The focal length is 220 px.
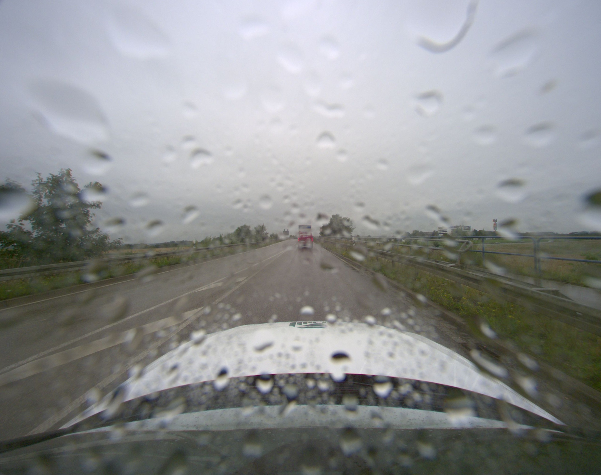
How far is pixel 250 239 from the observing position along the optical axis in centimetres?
4169

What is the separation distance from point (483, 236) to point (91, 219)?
17.6 m

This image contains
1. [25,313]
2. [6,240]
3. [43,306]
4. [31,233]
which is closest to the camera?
[43,306]

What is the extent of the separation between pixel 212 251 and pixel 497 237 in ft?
58.4

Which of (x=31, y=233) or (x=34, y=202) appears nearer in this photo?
(x=34, y=202)

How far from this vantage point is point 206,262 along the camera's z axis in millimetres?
14456

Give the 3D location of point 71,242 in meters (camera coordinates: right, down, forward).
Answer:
(-12.13, 0.34, 11.71)

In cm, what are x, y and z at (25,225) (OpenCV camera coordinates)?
(-1311, -48, 1054)

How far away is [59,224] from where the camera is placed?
10.7 metres

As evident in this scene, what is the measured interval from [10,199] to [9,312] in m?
7.43

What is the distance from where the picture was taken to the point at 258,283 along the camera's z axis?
738 centimetres

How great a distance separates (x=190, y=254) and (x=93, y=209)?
5392 millimetres

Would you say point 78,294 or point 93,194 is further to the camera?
point 93,194

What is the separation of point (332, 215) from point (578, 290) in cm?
5952

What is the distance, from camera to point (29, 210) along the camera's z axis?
10.1m

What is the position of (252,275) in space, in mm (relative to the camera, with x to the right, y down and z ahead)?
(-2030, 1525, 8748)

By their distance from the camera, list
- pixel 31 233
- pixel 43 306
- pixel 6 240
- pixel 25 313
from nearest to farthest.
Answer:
pixel 43 306
pixel 25 313
pixel 6 240
pixel 31 233

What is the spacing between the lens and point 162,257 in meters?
12.0

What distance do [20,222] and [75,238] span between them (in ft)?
6.74

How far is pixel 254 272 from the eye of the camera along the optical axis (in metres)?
9.60

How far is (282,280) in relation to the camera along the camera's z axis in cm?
802

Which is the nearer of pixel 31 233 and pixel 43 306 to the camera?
pixel 43 306

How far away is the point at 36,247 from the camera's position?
956 centimetres
